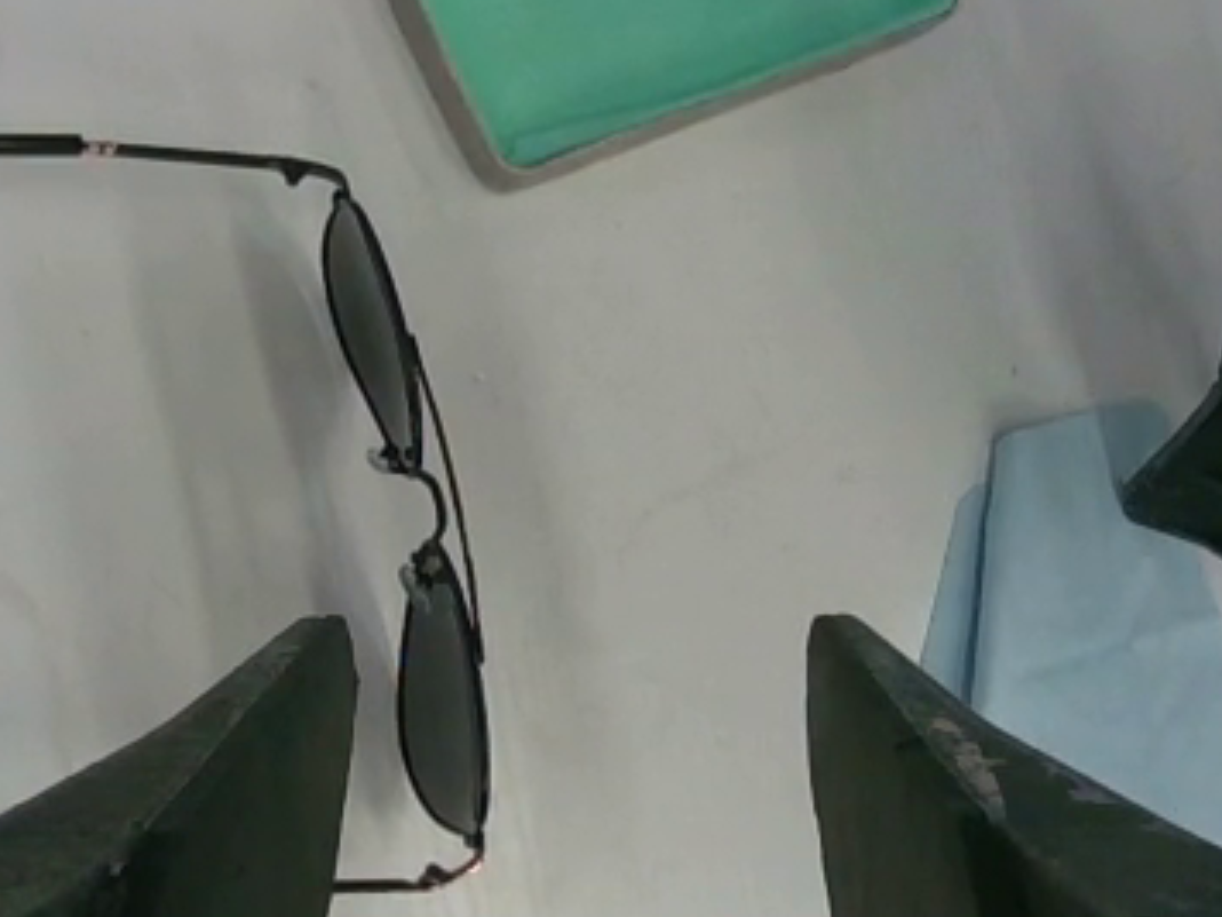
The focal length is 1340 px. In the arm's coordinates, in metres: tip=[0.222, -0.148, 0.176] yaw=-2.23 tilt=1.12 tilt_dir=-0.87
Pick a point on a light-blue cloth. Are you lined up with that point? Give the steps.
Light-blue cloth: at (1079, 637)
Going straight down, the gripper lands at: (286, 692)
Error right in the picture ≈ 0.229 m
Error up in the picture ≈ 0.017 m
Picture right, in the arm's axes = (cos(yaw), sin(yaw)) = (cos(-2.23), sin(-2.23)) = (-0.612, -0.790)
Picture up, in the arm's axes = (-sin(yaw), cos(yaw)) = (0.790, -0.612)
Move = error right × picture right + error up × picture up = 0.229 × (-0.612, -0.790) + 0.017 × (0.790, -0.612) = (-0.127, -0.191) m
Target = tip + move = (0.222, -0.148) + (-0.127, -0.191) = (0.095, -0.339) m
Length of the move = √((-0.127)² + (-0.191)²) = 0.229 m
Lined up (within 0.02 m)? 0.229 ≥ 0.02, so no
